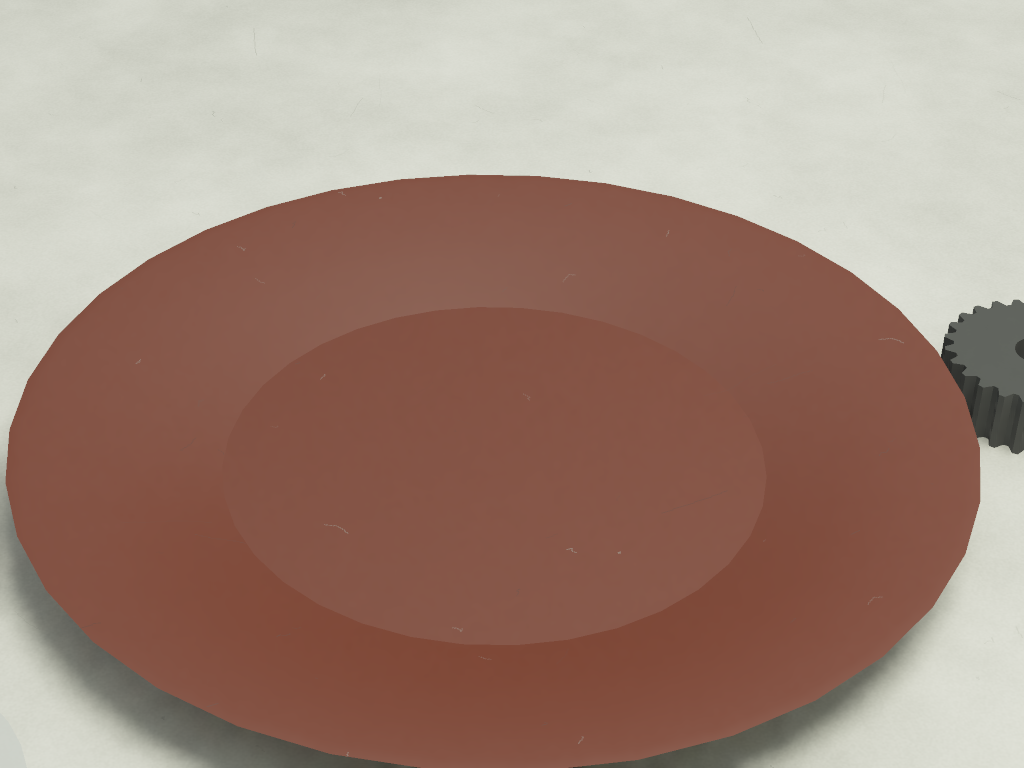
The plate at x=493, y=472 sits 484 millimeters from the camera.
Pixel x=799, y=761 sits 411 millimeters from the camera.
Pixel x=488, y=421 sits 501 millimeters from the camera.
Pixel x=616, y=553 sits 459 millimeters from the camera.
